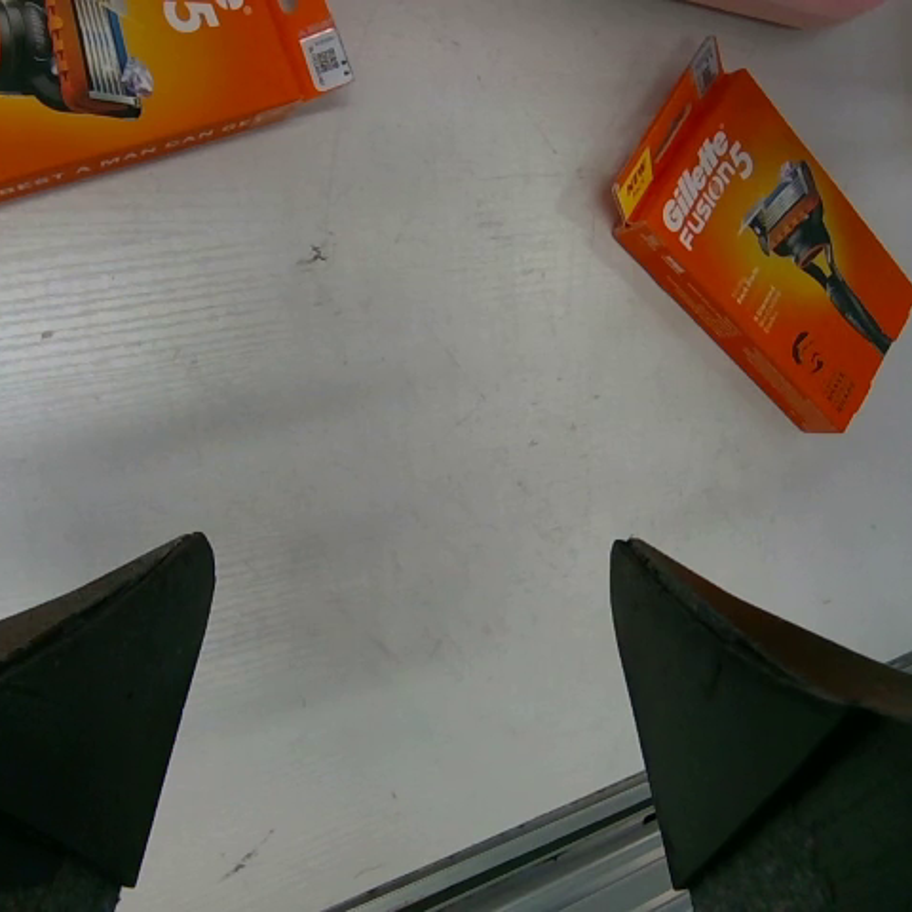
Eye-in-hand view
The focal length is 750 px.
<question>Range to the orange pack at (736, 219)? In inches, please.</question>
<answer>14.4 inches</answer>
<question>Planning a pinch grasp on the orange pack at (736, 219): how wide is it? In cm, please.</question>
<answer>10.5 centimeters</answer>
